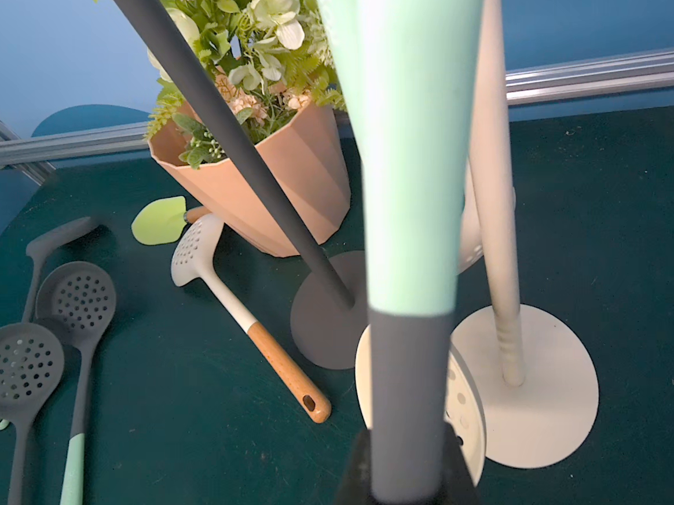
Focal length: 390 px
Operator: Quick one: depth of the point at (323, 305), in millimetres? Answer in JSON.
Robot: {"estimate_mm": 469}
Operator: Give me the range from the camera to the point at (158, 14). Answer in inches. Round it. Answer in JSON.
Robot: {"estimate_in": 8}
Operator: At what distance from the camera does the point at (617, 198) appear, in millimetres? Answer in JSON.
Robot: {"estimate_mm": 406}
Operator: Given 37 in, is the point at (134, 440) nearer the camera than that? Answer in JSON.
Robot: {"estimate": true}
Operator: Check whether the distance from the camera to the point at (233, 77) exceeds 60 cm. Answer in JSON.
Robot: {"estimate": false}
